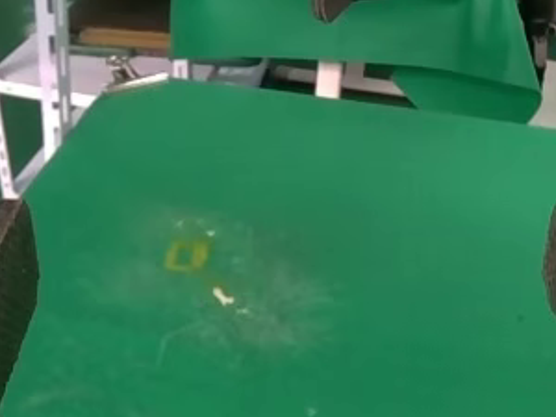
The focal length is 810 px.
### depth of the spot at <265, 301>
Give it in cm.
60.4 cm.

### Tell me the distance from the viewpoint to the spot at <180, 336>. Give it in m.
0.569 m.

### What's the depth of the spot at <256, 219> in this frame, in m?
0.686 m.

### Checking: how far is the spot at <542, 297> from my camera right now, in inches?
25.0 in.

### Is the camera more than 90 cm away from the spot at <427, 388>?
No.

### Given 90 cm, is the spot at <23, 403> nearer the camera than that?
Yes.

